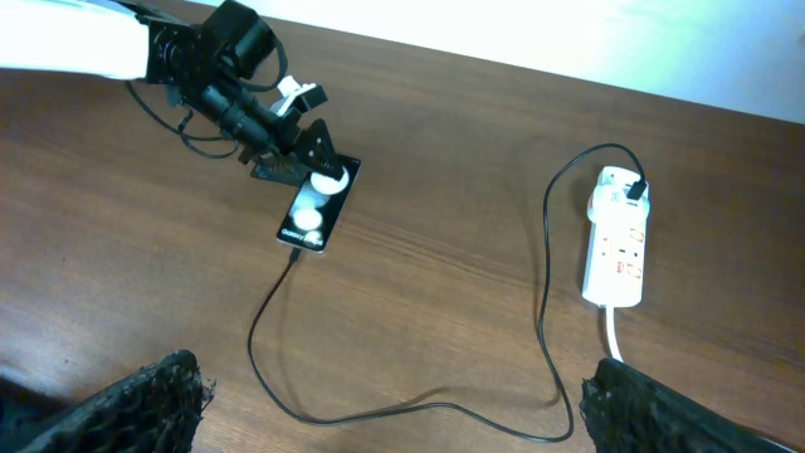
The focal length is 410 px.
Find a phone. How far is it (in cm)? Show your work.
Location: (315, 212)
Edges: (298, 191), (340, 210)
Size in the image = √((340 - 298)² + (210 - 191)²) = 46 px
Physical size ≈ 7.0 cm
Distance = focal length · physical size / size in the image = 410 · 7.0 / 46 = 62.4 cm
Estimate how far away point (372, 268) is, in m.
0.550
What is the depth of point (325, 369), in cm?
48.6
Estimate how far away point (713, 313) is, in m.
0.509
